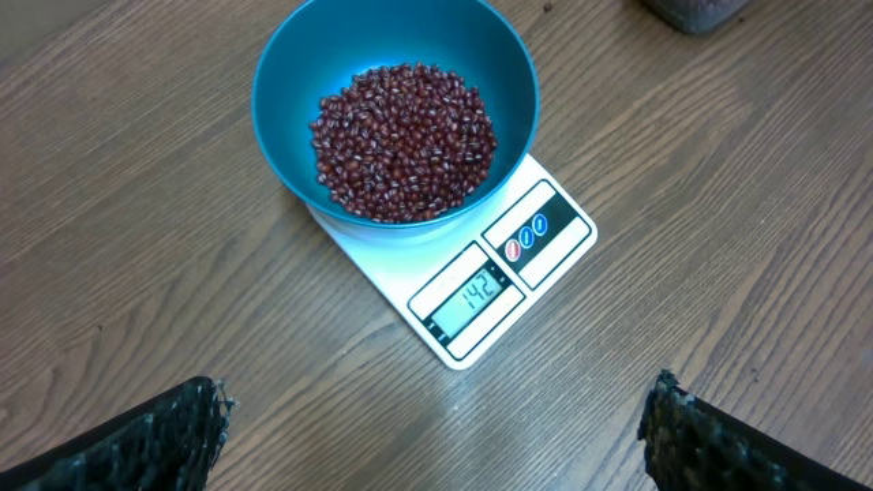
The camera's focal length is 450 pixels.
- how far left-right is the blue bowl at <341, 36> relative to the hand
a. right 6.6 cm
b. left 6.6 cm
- b
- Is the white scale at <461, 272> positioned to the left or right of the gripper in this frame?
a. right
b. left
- a
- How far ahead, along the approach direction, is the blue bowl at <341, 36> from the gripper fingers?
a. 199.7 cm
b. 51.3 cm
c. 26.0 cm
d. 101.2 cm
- c
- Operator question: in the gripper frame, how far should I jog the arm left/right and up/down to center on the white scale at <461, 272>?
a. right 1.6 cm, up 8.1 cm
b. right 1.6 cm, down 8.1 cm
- b
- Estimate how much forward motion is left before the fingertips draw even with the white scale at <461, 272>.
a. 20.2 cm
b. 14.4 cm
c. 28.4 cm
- a
